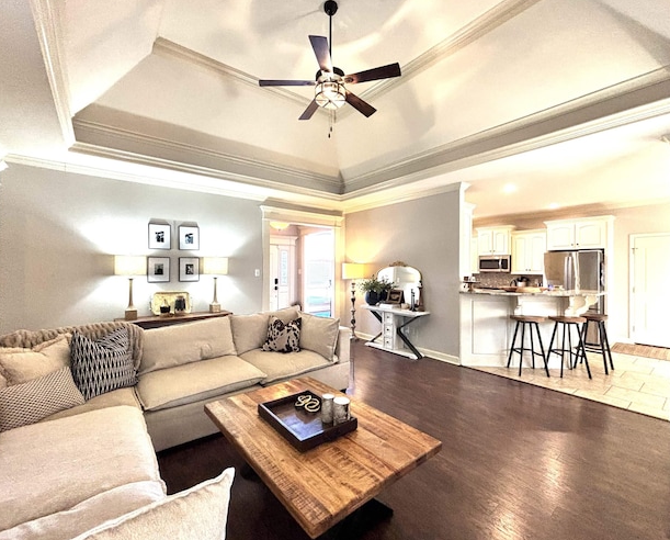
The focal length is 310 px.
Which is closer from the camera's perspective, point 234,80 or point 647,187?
point 234,80

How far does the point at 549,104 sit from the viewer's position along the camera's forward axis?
3050 millimetres

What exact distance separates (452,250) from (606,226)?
3.42m

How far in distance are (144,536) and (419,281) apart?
4.68m

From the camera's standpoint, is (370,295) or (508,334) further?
(370,295)

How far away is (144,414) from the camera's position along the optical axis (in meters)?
2.19

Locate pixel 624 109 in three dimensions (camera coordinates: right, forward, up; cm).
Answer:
(249, 260, 138)

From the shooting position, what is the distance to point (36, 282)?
12.0 feet

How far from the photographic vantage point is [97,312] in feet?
13.2

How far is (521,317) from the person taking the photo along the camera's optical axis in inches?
154

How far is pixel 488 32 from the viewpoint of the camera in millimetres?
2742

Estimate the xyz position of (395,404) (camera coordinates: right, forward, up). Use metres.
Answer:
(0.61, 3.10, -1.34)

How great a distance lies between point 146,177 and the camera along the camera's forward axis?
4.24 meters

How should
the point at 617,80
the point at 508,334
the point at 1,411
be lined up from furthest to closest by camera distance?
the point at 508,334
the point at 617,80
the point at 1,411

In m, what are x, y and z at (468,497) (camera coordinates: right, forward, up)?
(0.80, 1.84, -1.35)

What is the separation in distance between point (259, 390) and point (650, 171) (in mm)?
5528

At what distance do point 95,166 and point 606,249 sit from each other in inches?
317

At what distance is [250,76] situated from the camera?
3.60 m

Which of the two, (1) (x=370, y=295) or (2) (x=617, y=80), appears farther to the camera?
(1) (x=370, y=295)

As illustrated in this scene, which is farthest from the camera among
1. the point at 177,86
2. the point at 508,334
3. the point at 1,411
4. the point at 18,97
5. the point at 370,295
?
the point at 370,295

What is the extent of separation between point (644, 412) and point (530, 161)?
2.78 m

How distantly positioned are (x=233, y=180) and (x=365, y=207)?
252 centimetres

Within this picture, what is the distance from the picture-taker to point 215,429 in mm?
2491
